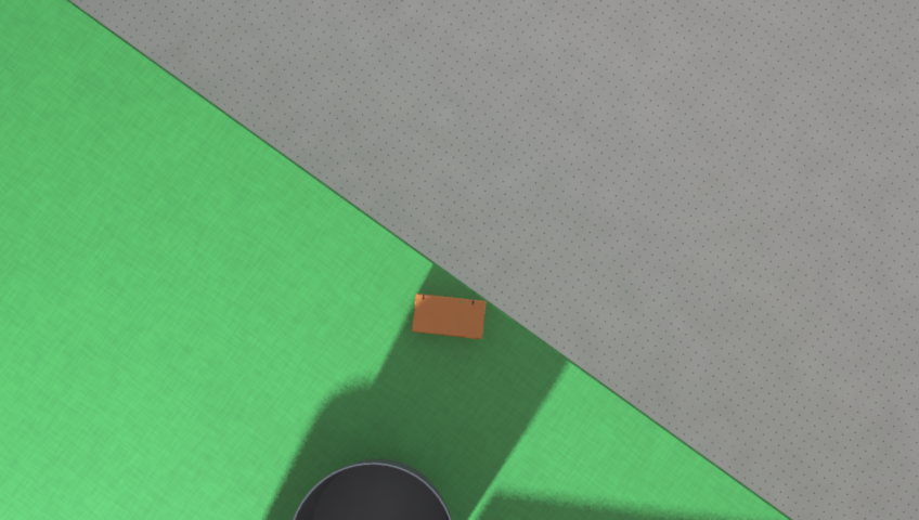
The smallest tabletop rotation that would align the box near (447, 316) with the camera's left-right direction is 6°.
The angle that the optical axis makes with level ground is 85°.
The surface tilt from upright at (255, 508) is 90°.
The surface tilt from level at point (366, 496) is 0°.
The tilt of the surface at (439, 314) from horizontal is 0°.
